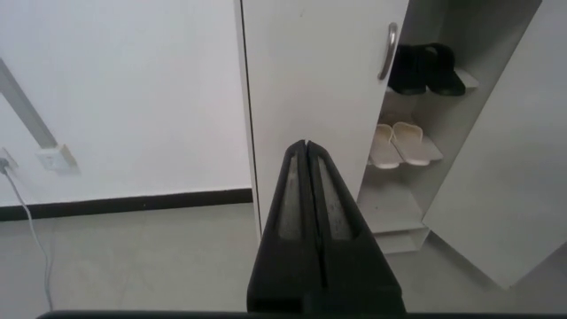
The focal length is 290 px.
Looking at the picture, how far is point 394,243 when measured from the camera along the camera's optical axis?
0.878 meters

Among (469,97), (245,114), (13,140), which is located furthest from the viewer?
(13,140)

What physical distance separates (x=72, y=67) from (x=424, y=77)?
0.766m

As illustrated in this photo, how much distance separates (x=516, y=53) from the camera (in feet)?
1.583

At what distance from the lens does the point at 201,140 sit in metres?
0.816

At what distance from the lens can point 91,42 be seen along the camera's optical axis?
0.624 meters

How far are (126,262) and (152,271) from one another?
9.1 centimetres

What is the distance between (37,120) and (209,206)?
1.680 ft

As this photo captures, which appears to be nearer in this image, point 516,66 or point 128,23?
point 516,66

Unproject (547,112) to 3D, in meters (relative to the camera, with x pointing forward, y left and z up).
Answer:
(0.476, -0.440, 0.086)

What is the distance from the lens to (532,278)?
2.718 ft

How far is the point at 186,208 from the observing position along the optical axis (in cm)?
96.4

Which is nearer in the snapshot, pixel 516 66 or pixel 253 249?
pixel 516 66

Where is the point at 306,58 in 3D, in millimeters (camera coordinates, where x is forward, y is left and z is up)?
(423, -34, 155)

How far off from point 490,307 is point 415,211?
1.006 feet

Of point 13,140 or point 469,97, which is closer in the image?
point 469,97

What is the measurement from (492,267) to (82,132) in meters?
1.068

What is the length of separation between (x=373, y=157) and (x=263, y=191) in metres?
0.275

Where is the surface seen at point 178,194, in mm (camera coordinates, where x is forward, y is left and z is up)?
(929, 333, -98)

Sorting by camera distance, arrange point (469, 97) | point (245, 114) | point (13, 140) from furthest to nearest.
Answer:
point (13, 140), point (469, 97), point (245, 114)

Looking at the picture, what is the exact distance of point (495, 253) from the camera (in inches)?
25.49

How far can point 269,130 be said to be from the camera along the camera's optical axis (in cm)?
49.7

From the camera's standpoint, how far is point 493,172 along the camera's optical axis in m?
0.584
